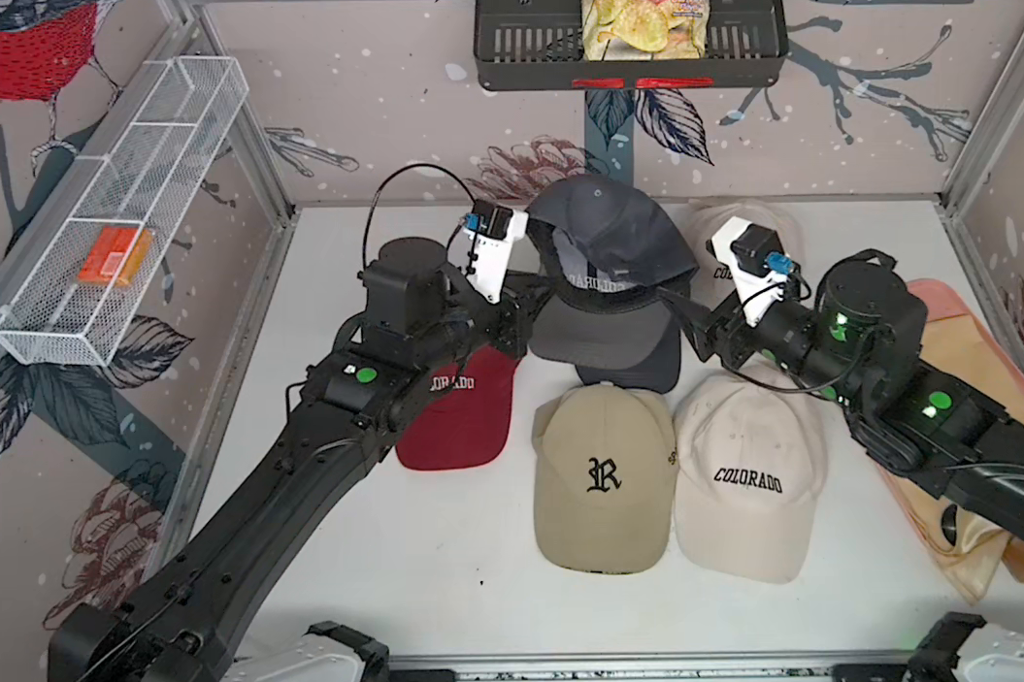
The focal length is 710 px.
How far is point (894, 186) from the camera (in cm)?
125.9
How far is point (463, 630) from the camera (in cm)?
81.6
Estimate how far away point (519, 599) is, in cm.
82.9
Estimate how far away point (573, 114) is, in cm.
116.6
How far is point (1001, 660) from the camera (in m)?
0.606
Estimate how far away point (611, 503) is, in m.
0.877
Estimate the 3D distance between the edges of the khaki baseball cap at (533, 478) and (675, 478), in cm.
17.8
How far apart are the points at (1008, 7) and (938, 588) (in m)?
0.794
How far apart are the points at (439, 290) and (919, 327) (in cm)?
37.3
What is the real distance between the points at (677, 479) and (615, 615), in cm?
17.9
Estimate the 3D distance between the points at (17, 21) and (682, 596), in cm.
95.6
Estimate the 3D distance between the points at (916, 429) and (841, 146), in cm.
80.8
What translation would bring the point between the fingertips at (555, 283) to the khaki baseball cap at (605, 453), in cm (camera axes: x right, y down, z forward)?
5.7, 21.2, 10.7
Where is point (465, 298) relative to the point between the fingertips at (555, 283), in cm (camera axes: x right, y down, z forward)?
-8.2, 1.1, -9.0
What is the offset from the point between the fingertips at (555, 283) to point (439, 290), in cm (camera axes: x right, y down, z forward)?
-9.1, 0.0, -16.6
